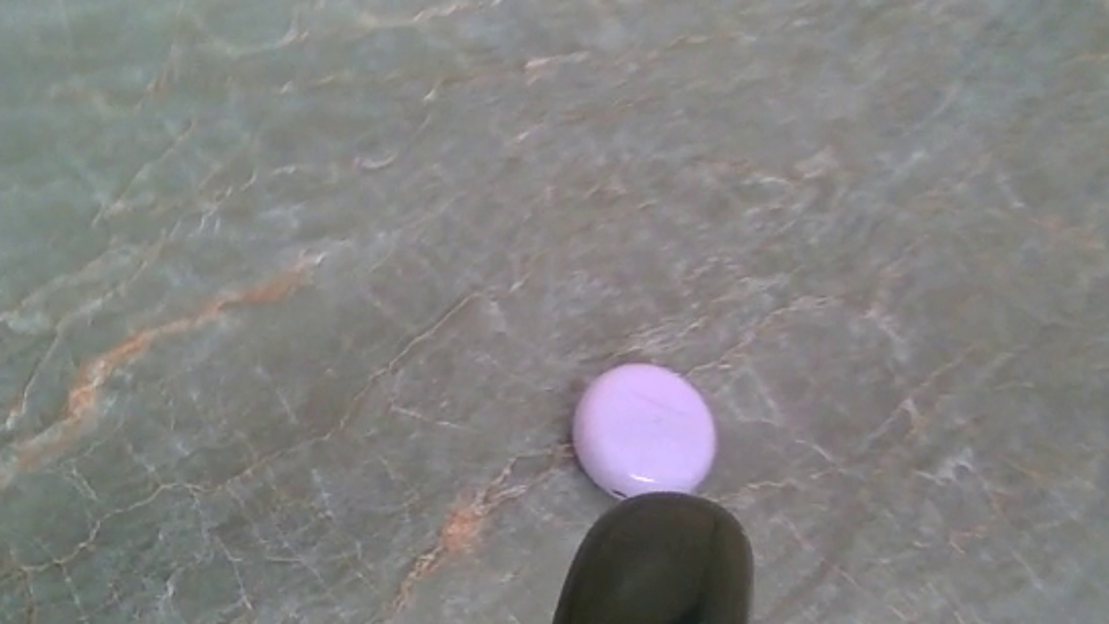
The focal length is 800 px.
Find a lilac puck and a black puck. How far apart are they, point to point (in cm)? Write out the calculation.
Lilac puck: at (645, 431), depth ≈ 26.3 cm
Black puck: at (647, 618), depth ≈ 7.5 cm
Difference across the image ≈ 1.9 cm
Depth difference = 26.3 - 7.5 = 18.8 cm
Total distance = √(difference across the image² + depth difference²) = √(1.9² + 18.8²) = 18.9 cm
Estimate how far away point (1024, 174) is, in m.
0.441
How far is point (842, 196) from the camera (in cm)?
37.8
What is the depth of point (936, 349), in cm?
35.7
